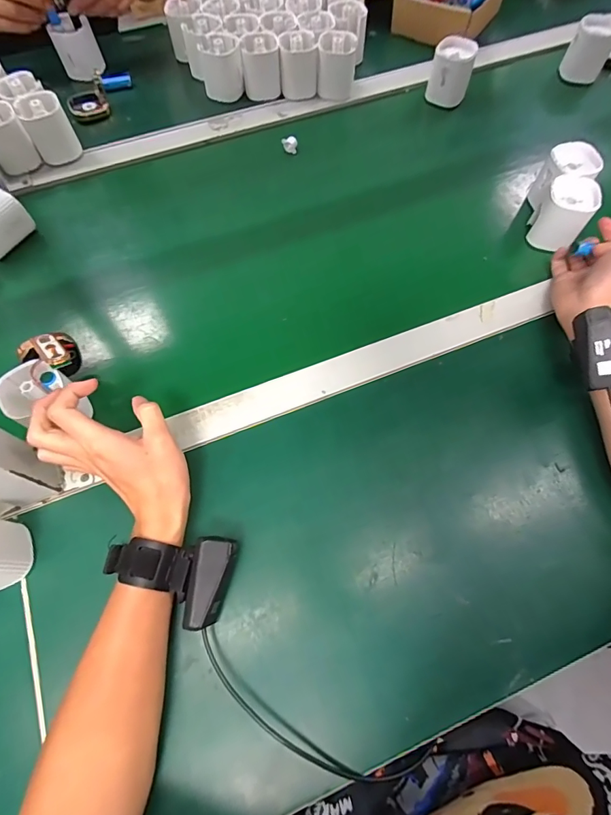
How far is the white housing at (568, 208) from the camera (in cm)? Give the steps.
Opposite edges: (586, 176), (539, 250)
Actual span ~ 10.5 cm
Apparent span = sqrt((586 - 539)**2 + (250 - 176)**2) = 88 px
Focal length ~ 420 px
Distance = focal length * actual span / apparent span = 420 * 10.5 / 88 = 50.1 cm
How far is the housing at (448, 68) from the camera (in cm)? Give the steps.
Opposite edges: (460, 36), (441, 107)
Actual span ~ 11.1 cm
Apparent span = sqrt((460 - 441)**2 + (107 - 36)**2) = 73 px
Distance = focal length * actual span / apparent span = 420 * 11.1 / 73 = 63.9 cm
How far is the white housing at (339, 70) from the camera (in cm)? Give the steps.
Opposite edges: (338, 30), (332, 101)
Actual span ~ 10.7 cm
Apparent span = sqrt((338 - 332)**2 + (101 - 30)**2) = 71 px
Distance = focal length * actual span / apparent span = 420 * 10.7 / 71 = 63.3 cm
